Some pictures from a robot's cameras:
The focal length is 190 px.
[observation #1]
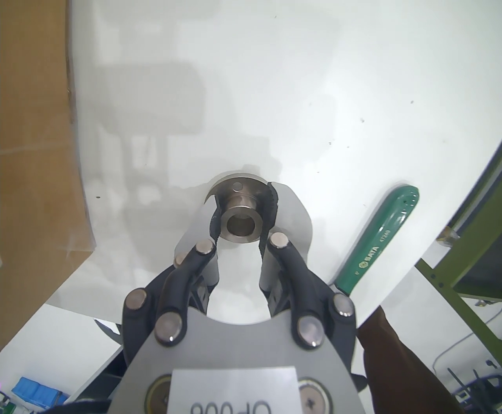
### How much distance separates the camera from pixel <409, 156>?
0.123 meters.

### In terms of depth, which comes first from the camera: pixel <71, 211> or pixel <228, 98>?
Pixel <228, 98>.

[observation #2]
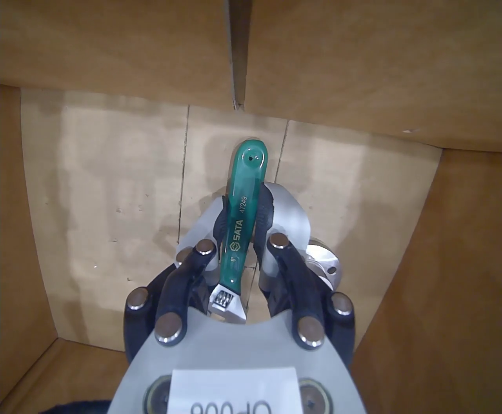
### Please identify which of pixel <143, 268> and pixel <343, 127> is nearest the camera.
Pixel <343, 127>.

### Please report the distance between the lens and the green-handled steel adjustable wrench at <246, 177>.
0.115 meters.

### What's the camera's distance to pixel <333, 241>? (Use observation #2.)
0.139 meters.

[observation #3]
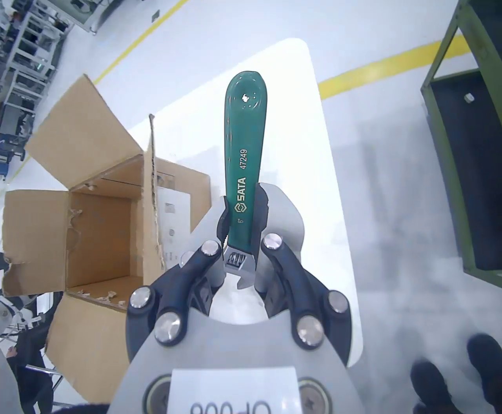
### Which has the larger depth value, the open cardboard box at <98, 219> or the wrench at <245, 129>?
The open cardboard box.

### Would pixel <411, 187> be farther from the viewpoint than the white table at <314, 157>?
Yes.

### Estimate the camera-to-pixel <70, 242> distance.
0.458 meters.

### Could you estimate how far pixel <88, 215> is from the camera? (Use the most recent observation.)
0.497 meters.

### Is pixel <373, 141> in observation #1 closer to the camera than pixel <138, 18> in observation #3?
Yes.

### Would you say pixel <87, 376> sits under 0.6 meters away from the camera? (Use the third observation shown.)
Yes.

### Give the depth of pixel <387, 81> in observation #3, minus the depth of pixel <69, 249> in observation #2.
0.634 meters.

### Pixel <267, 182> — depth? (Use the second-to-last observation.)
0.125 meters.

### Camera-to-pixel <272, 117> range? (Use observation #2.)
0.114 meters.

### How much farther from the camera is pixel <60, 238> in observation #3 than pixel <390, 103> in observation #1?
0.333 meters.

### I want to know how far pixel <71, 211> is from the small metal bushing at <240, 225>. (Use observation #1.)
0.130 meters.

